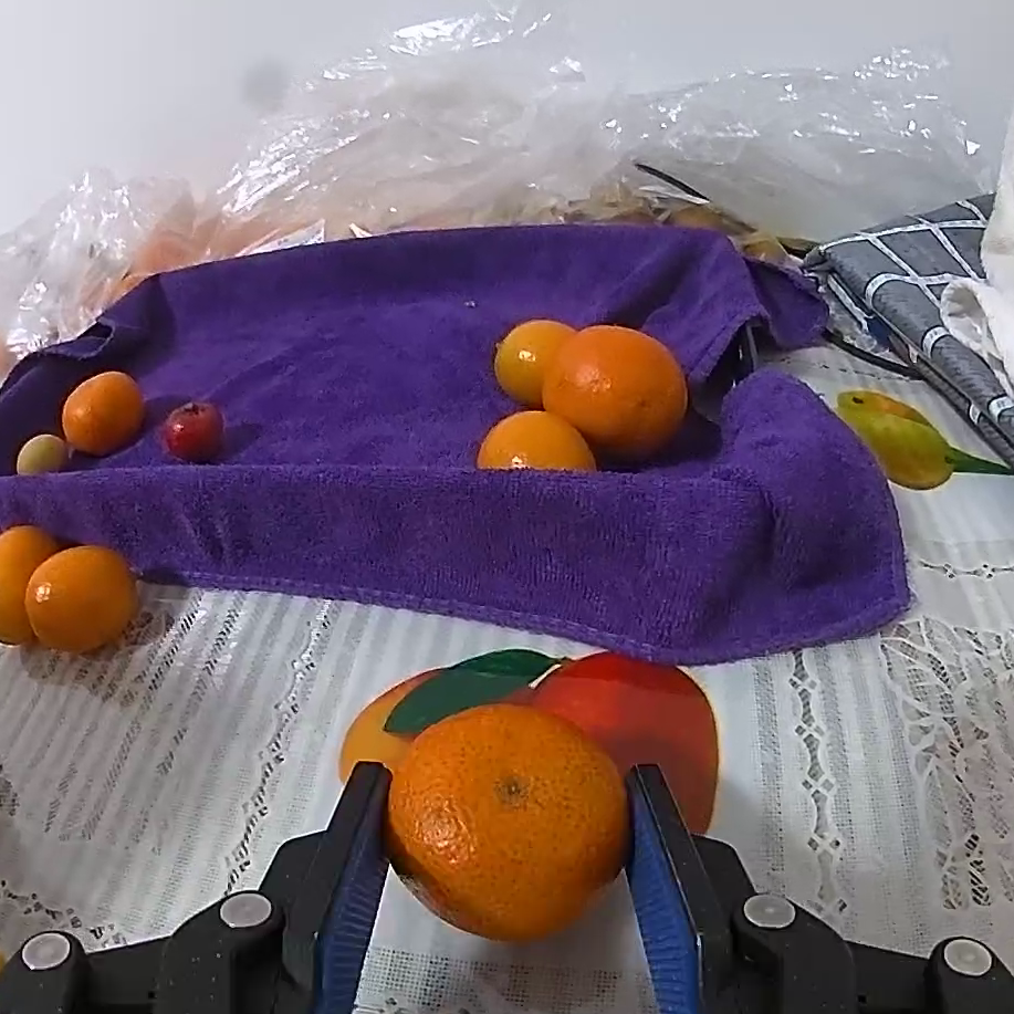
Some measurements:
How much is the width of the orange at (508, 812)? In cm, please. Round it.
4 cm
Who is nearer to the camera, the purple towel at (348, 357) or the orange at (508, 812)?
the orange
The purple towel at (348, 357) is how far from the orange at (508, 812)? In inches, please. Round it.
9 in
